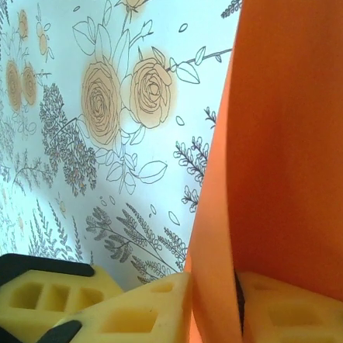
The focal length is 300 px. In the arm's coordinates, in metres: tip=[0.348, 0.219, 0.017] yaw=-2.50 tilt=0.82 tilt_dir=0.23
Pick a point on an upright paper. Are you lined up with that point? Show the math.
Upright paper: at (332, 178)
Going straight down, the gripper lands at: (214, 285)
Gap right in the image ≈ 0.034 m
Gap up in the image ≈ 0.037 m
Image right, in the arm's axes = (cos(yaw), sin(yaw)) = (cos(-2.50), sin(-2.50)) = (-0.801, -0.598)
Image up, in the arm's axes = (-sin(yaw), cos(yaw)) = (0.598, -0.801)
Move = gap right × image right + gap up × image up = 0.034 × (-0.801, -0.598) + 0.037 × (0.598, -0.801) = (-0.005, -0.050) m
Goal = tip + move = (0.348, 0.219) + (-0.005, -0.050) = (0.343, 0.169) m
Length of the move = √((-0.005)² + (-0.050)²) = 0.050 m
Lined up (within 0.02 m)? 0.050 ≥ 0.02, so no
